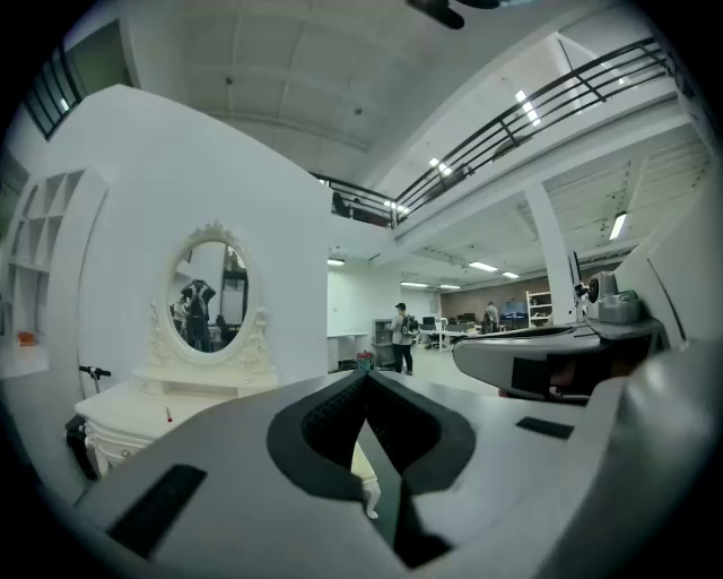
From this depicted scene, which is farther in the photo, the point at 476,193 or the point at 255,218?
the point at 476,193

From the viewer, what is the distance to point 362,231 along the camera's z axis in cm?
312.1

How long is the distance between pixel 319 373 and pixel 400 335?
116.22 inches

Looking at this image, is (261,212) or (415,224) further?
(415,224)

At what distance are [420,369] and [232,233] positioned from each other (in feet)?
13.366

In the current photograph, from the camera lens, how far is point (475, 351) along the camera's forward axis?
0.337 ft

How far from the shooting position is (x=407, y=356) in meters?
3.577

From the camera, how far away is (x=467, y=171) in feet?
7.255

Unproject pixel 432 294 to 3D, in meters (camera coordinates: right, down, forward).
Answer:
(2.284, 0.275, 5.584)

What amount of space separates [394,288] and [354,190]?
8.859ft

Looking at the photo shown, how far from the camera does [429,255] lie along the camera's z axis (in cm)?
381.2

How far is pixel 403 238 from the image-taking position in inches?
126.15

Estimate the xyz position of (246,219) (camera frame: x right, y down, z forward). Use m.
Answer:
(-0.661, -0.373, 0.809)

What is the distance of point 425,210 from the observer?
2.628 metres

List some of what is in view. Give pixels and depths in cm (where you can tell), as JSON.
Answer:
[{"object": "person", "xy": [401, 336], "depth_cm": 359.8}, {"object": "oval mirror", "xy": [210, 291]}]

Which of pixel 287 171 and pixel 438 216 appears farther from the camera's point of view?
pixel 438 216

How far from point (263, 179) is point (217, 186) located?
0.286 metres

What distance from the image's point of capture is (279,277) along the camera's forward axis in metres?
0.874
